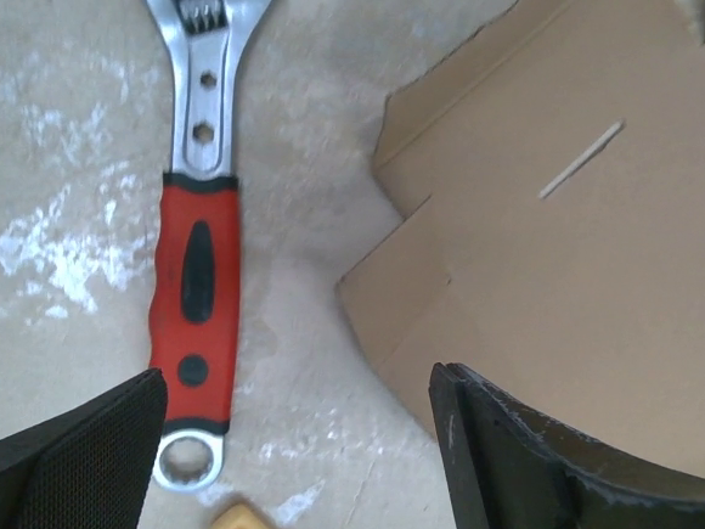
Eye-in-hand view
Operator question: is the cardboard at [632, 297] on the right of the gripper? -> yep
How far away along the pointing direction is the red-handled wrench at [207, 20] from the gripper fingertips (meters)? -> 0.130 m
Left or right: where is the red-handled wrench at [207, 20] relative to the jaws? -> left
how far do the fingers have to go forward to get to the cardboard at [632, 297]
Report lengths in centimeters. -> 9.8 cm
